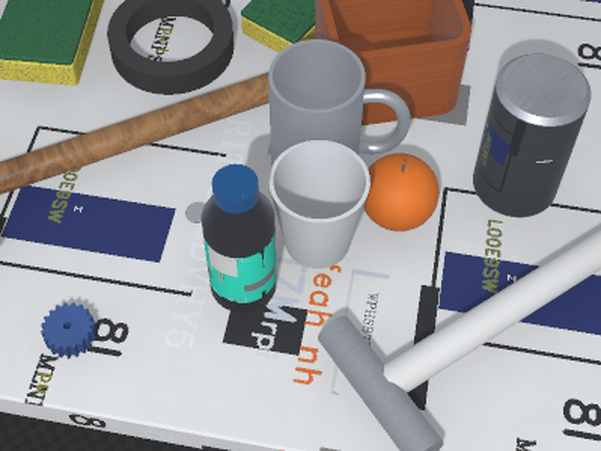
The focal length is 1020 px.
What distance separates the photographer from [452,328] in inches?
28.29

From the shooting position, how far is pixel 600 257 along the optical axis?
0.752m

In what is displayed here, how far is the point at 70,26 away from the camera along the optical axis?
2.826 feet

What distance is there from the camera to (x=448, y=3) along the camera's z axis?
0.826m

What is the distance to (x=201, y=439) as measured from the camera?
710 millimetres

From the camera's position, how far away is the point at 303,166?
0.751m

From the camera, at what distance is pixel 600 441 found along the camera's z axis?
700 mm

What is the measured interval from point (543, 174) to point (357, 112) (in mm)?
142

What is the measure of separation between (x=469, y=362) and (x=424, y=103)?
0.224 m

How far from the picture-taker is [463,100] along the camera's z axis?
2.826 ft

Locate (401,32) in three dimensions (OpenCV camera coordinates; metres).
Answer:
(0.089, -0.170, 0.899)

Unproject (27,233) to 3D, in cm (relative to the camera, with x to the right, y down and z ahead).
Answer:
(-21.0, 0.6, 78.8)

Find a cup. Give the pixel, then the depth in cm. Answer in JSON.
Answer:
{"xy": [318, 193], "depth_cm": 77.6}

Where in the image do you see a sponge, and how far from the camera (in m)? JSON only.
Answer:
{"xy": [285, 6], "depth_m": 0.880}

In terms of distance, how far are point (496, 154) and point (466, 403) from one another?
180 millimetres
